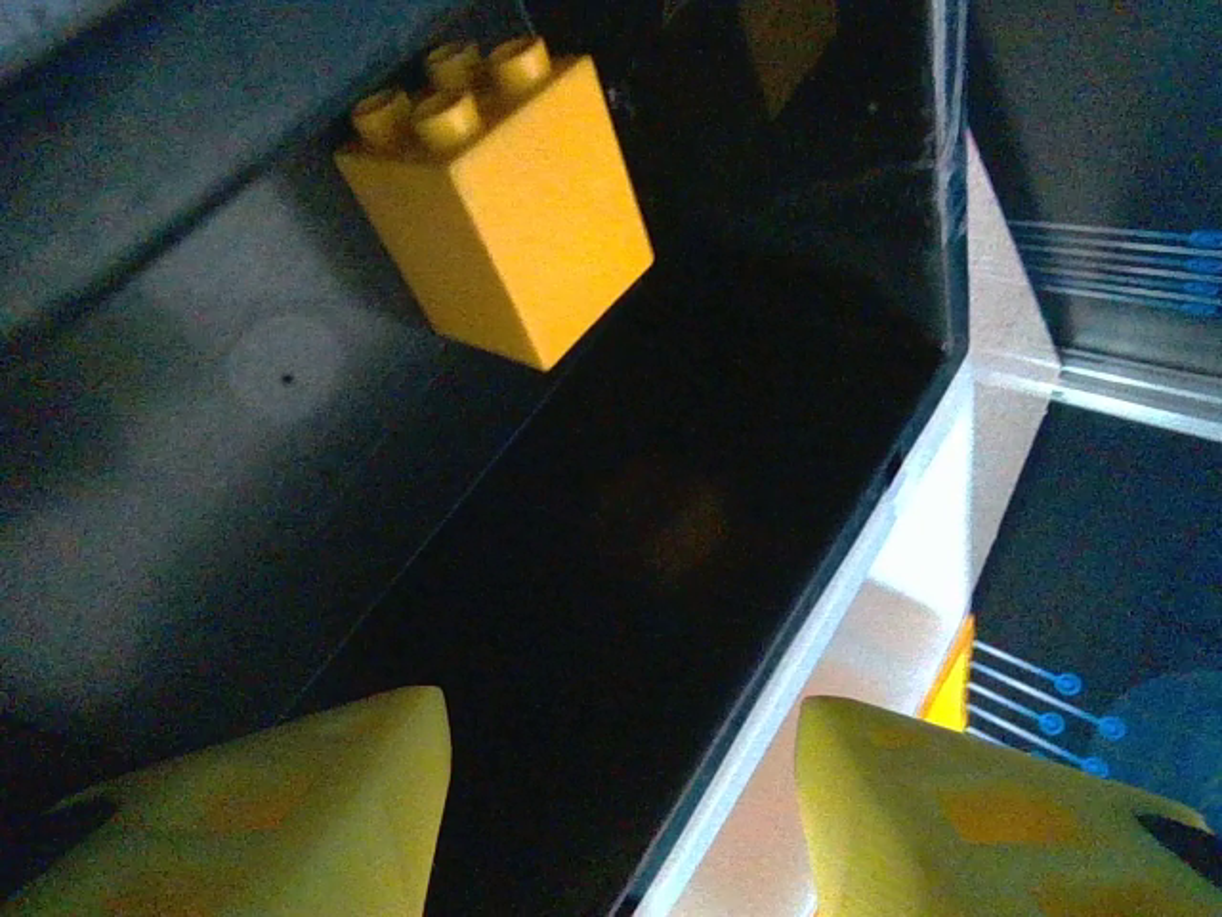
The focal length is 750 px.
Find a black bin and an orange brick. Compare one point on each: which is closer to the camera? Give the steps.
Black bin: pixel (631, 516), depth ≈ 14.8 cm
Orange brick: pixel (497, 201), depth ≈ 10.9 cm
Comparison: 10.9 < 14.8
Answer: orange brick
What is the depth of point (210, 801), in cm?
6.4
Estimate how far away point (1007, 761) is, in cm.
7.0
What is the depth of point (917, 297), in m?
0.137
